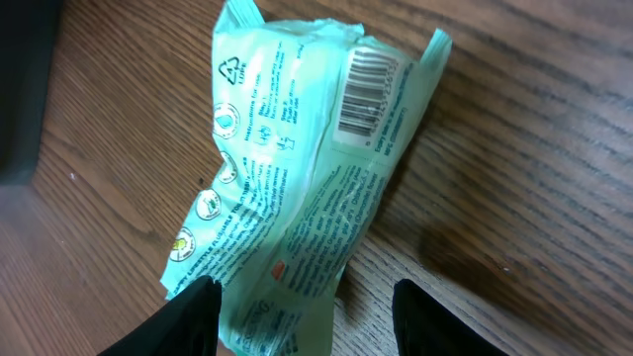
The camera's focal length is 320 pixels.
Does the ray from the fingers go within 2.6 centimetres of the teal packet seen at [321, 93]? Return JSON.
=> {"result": false}
